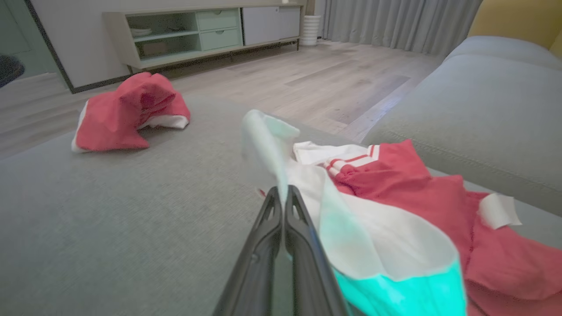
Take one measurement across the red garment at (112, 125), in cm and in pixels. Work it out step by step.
Physical size ≈ 16.9 cm
Edges: (73, 147), (177, 91)
Size in the image = √((177 − 73)² + (147 − 91)²) = 118 px
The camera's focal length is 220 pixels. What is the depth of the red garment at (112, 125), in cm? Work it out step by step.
Distance = focal length × physical size / size in the image = 220 × 16.9 / 118 = 31.5 cm
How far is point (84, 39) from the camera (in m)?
1.495
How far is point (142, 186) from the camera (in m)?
0.246
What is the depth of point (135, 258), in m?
0.180
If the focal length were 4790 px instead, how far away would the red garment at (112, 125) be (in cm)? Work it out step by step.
Distance = focal length × physical size / size in the image = 4790 × 16.9 / 118 = 686.0 cm
